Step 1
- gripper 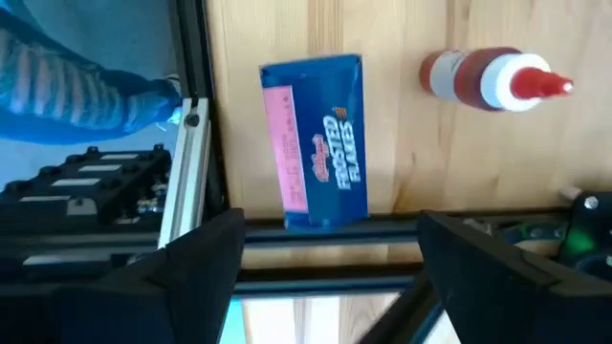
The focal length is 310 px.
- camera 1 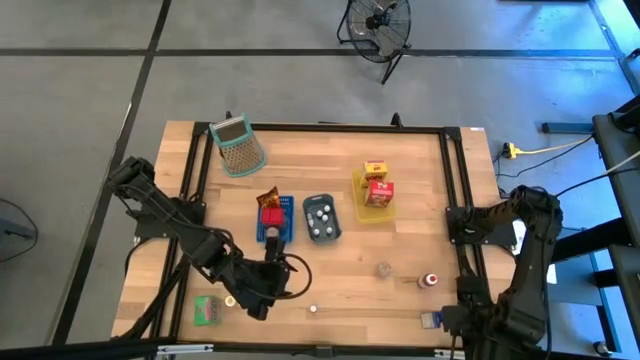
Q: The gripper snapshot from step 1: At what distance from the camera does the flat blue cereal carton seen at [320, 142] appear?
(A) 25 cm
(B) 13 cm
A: B
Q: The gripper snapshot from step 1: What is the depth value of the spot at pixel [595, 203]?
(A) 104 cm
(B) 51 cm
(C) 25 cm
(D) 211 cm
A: C
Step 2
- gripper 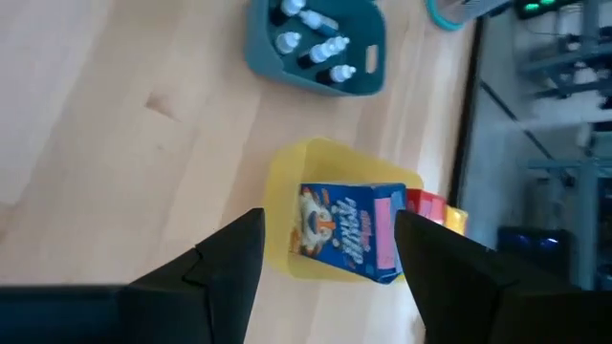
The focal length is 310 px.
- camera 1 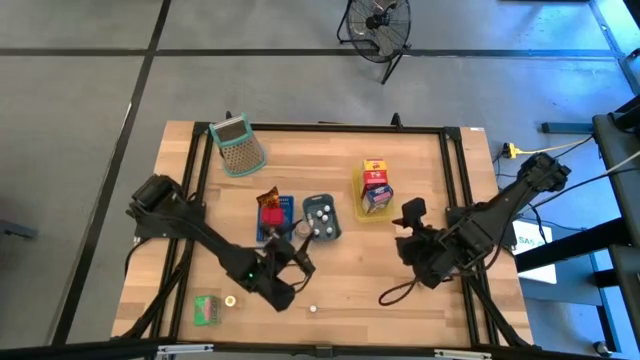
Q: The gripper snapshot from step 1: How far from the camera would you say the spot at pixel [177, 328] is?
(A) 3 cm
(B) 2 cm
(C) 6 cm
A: C
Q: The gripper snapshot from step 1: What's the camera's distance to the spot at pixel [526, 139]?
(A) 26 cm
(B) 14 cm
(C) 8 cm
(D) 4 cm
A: A
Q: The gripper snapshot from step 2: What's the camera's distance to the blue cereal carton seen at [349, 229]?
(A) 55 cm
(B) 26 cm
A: B
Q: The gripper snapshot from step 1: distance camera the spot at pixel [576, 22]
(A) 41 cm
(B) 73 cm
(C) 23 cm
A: C
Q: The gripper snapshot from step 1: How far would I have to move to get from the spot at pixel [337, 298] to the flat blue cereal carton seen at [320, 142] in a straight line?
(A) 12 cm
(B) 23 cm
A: B
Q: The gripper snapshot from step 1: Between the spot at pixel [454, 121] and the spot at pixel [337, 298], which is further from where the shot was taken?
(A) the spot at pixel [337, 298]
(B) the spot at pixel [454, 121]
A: A
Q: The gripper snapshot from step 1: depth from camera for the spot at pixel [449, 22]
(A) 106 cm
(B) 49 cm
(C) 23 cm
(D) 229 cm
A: C
